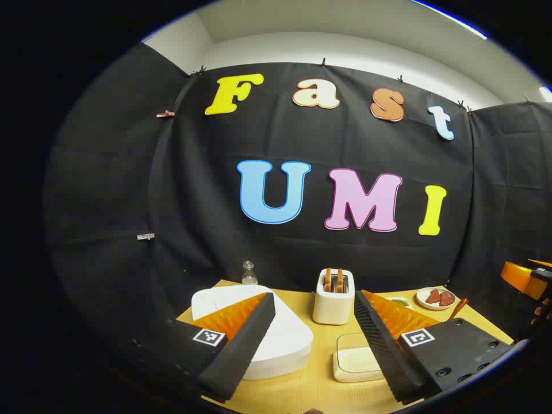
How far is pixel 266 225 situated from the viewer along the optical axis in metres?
0.80

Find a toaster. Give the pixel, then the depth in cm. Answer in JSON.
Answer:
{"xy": [333, 296], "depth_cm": 47.0}

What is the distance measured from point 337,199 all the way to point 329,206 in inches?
1.89

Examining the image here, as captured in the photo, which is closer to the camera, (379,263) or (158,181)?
(379,263)

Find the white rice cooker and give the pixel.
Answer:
(276,333)

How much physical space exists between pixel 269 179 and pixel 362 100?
0.63m

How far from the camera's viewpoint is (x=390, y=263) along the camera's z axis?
2.217 ft

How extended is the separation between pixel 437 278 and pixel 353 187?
0.73 m

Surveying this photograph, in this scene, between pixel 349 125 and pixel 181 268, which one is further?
pixel 181 268

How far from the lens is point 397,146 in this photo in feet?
2.12

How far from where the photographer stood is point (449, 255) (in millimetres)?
595

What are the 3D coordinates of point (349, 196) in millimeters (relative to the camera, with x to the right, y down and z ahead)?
(310, -50, 731)

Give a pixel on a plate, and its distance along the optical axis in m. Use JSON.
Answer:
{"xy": [436, 298], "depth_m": 0.457}

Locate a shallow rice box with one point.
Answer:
[357,363]

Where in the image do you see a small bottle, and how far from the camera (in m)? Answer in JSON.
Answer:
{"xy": [249, 273], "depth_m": 0.683}

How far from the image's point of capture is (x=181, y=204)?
34.11 inches

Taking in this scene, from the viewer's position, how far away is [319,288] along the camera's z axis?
1.699ft

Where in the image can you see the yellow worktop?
(319,391)

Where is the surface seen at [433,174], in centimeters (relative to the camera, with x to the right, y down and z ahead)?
(70.8, -18.1, 59.9)

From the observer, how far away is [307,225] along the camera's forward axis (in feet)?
2.52

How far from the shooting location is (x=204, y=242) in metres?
0.84

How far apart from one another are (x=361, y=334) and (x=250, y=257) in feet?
1.93
